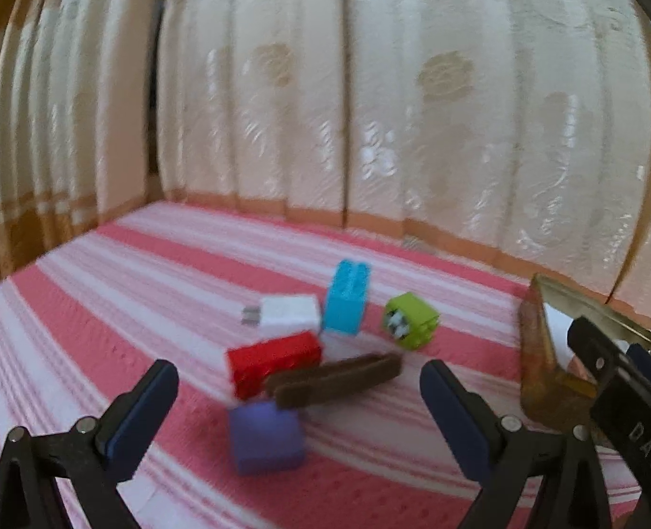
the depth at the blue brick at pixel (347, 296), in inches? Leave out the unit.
9.2
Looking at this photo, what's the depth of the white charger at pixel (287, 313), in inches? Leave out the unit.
8.9
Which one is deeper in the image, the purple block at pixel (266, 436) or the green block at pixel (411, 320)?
green block
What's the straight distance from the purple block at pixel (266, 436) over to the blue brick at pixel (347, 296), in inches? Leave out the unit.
5.1
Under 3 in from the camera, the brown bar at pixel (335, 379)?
no
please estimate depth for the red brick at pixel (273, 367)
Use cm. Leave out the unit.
17.3
